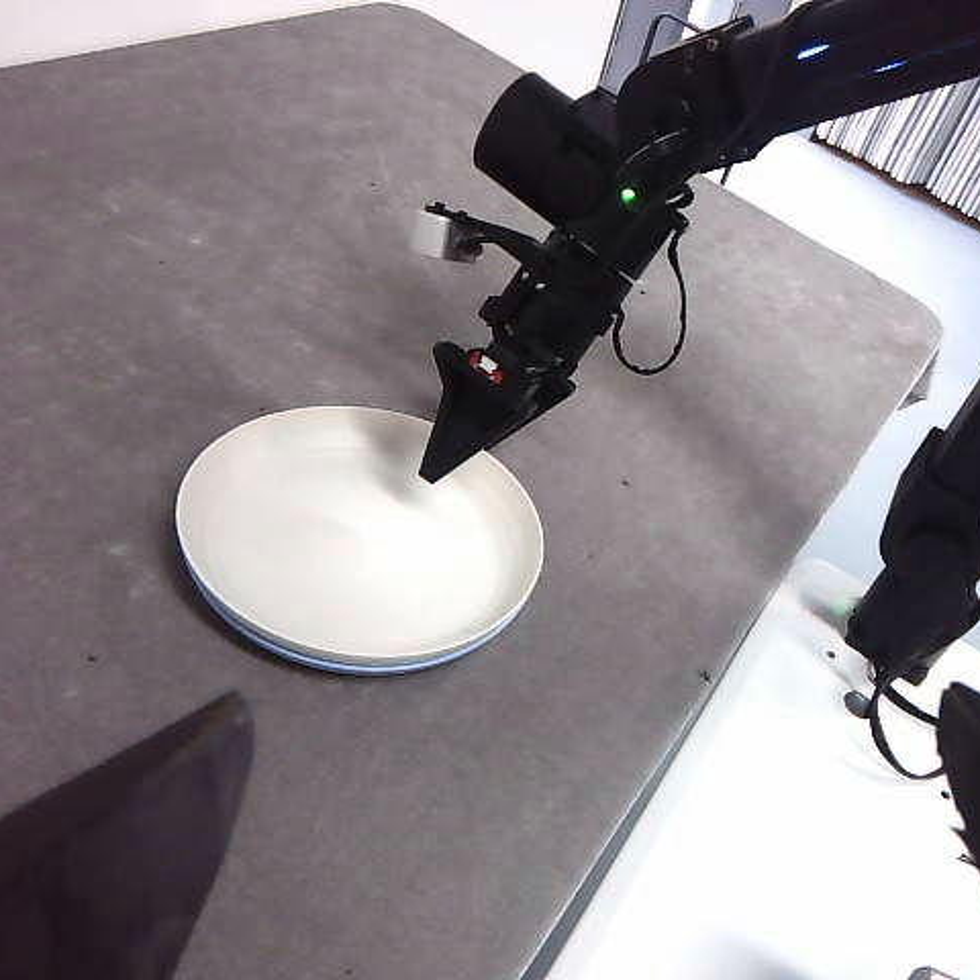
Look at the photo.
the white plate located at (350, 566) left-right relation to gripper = Left
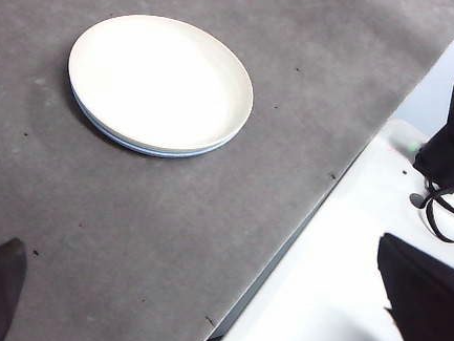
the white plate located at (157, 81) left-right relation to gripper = Left
